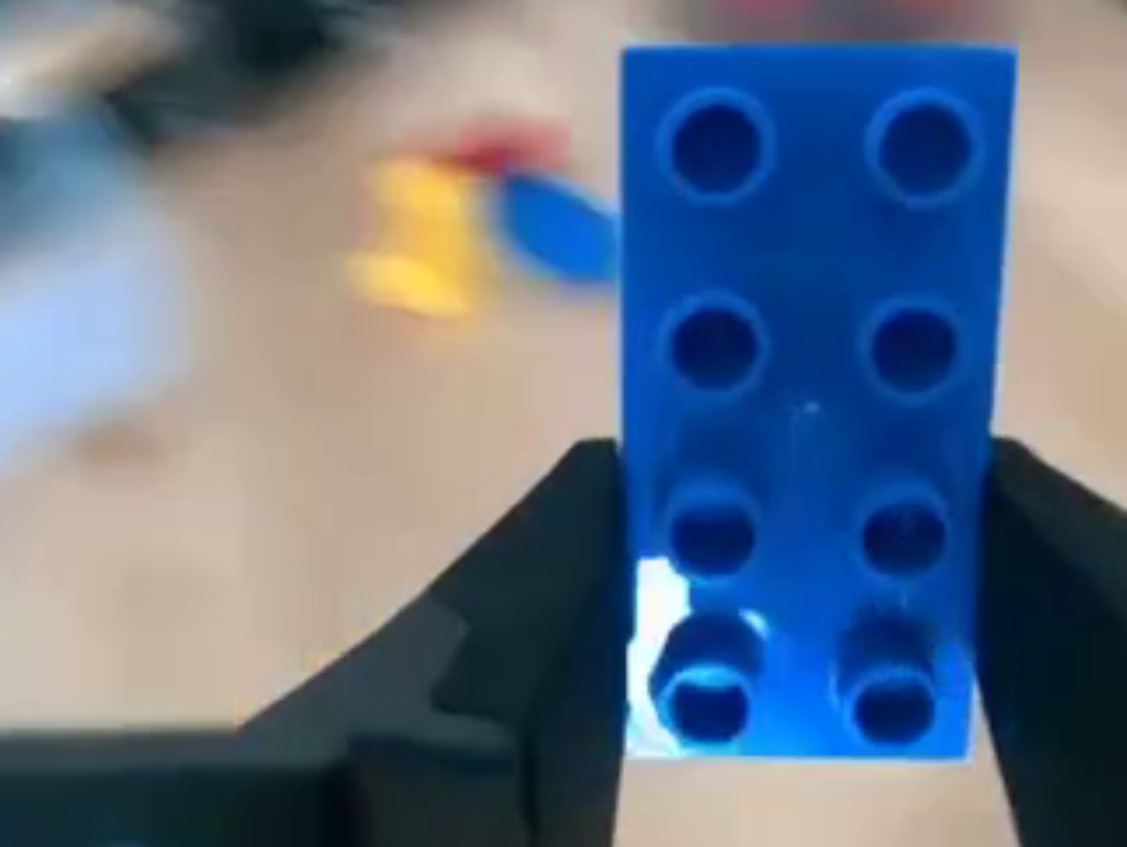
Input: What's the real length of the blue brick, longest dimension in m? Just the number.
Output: 0.062
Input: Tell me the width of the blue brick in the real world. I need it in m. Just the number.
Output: 0.031
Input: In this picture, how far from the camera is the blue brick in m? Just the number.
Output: 0.090
